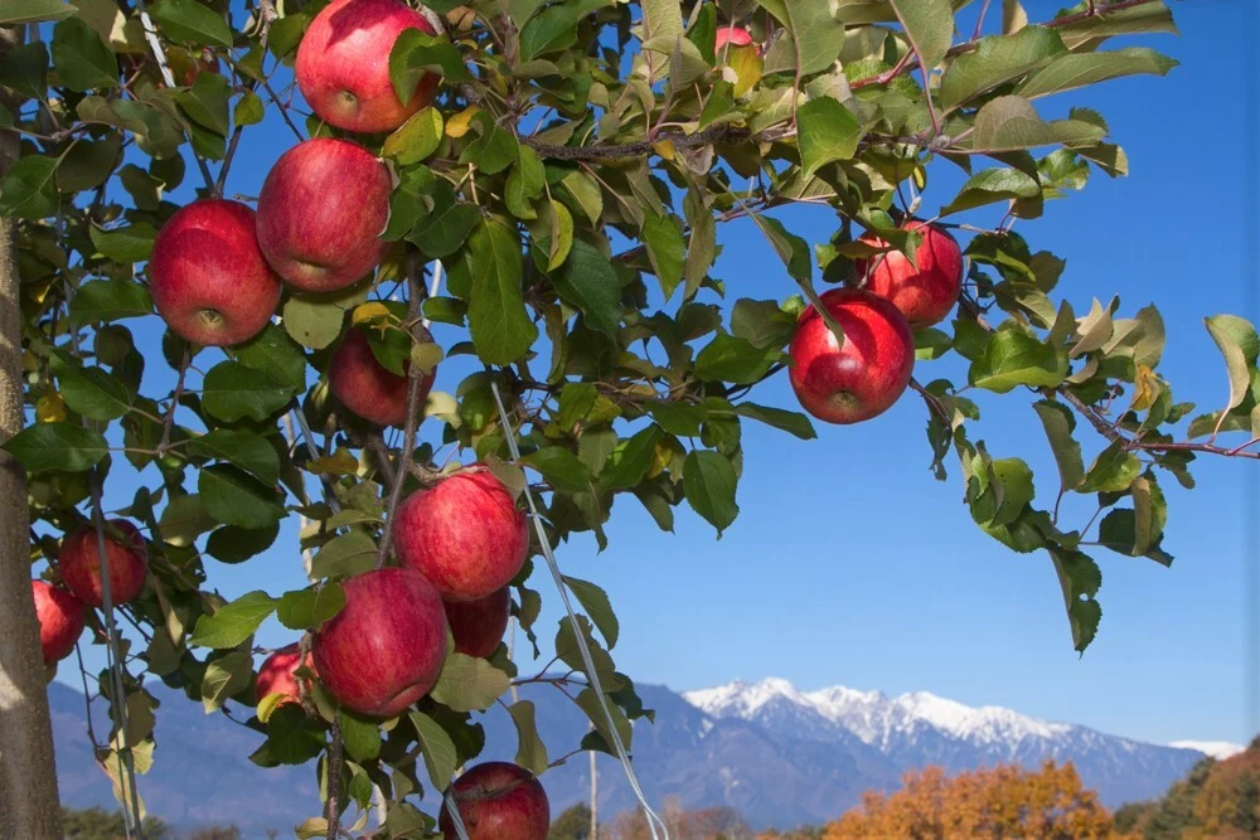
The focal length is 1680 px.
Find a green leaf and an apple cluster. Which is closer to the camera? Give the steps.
Green leaf: at (1094, 69), depth ~ 87.9 cm
Apple cluster: at (875, 328), depth ~ 107.3 cm
Depths: 87.9 < 107.3
Closer: green leaf
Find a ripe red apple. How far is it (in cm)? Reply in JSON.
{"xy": [324, 214], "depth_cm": 97.3}
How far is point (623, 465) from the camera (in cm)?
104.1
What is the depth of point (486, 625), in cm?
112.3
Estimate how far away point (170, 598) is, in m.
1.392
